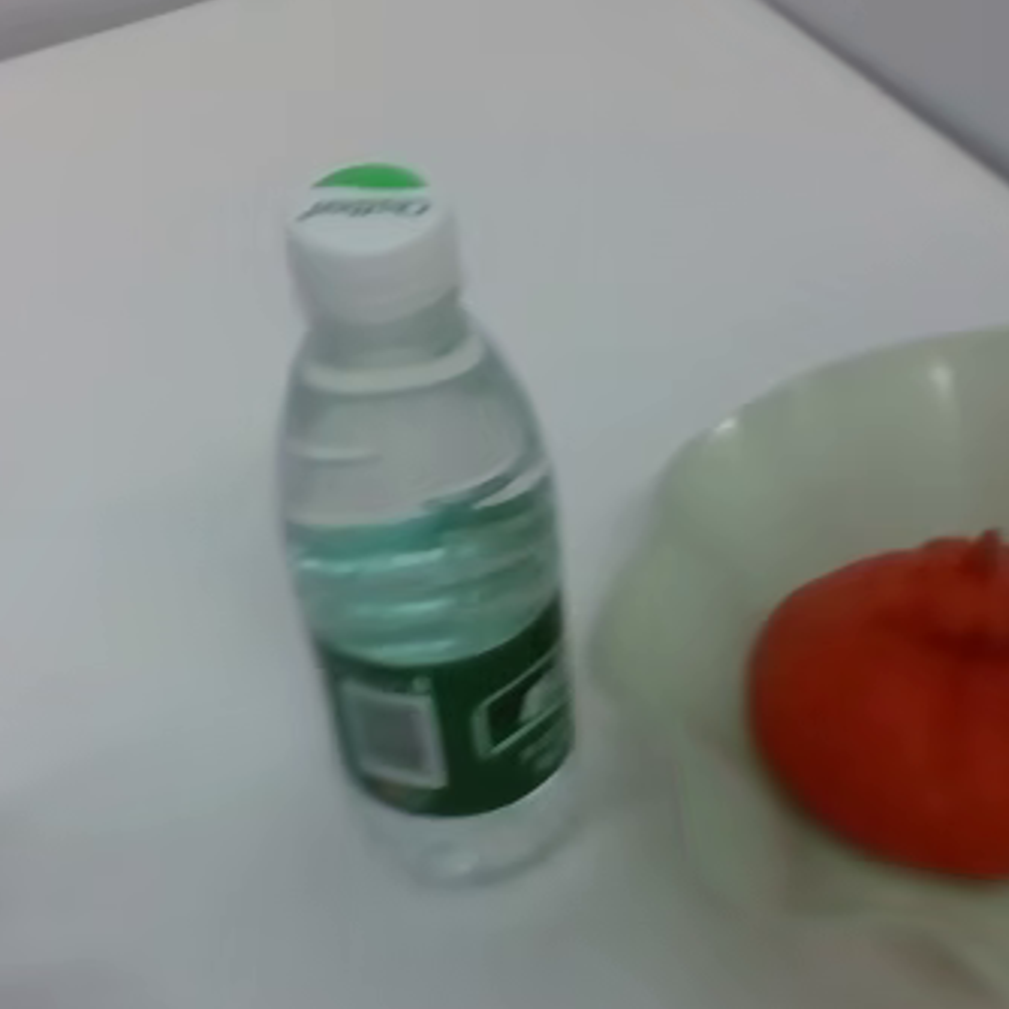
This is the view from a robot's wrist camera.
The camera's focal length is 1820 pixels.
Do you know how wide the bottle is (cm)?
Approx. 5.6 centimeters
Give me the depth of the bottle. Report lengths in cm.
Approx. 36.3 centimeters
